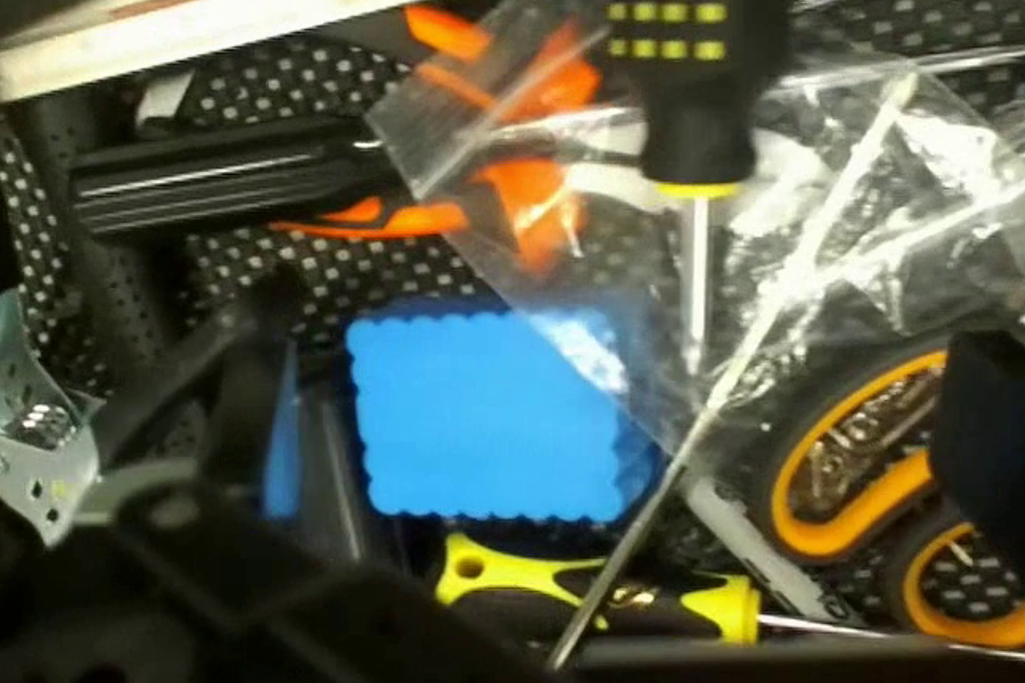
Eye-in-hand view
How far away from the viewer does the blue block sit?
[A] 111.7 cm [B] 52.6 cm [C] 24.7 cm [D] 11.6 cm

C

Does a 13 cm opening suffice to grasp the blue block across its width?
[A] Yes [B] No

A

